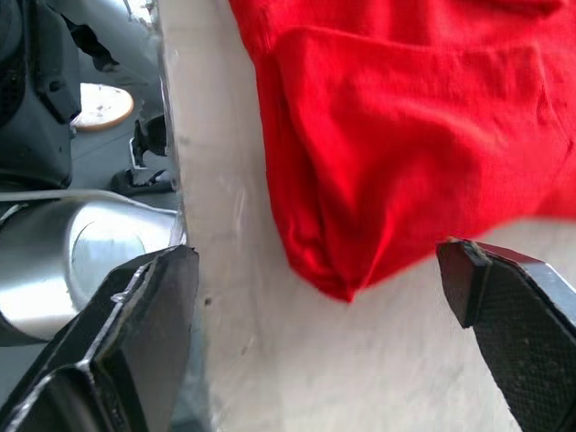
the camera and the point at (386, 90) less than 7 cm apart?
no
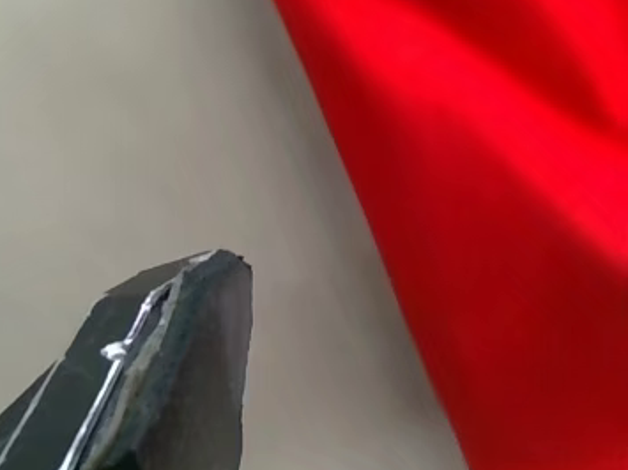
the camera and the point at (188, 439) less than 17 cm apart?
yes
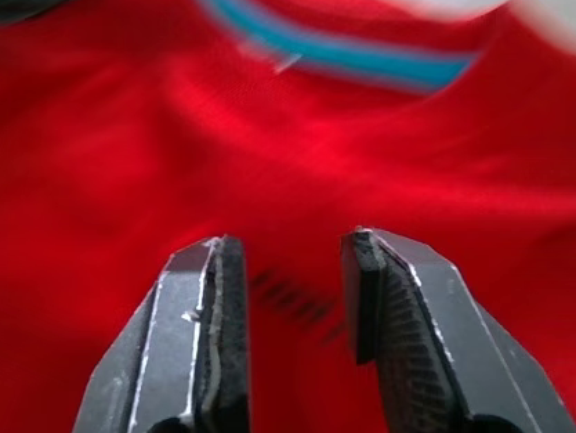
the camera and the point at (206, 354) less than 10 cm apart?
yes
